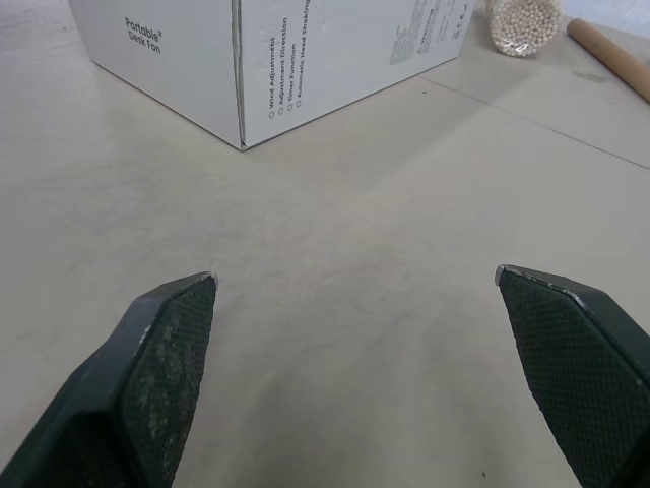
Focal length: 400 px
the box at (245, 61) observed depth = 16.6 cm
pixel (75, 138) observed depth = 18.6 cm
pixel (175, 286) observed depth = 8.2 cm
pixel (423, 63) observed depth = 28.9 cm
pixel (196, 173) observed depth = 17.9 cm
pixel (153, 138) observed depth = 19.3 cm
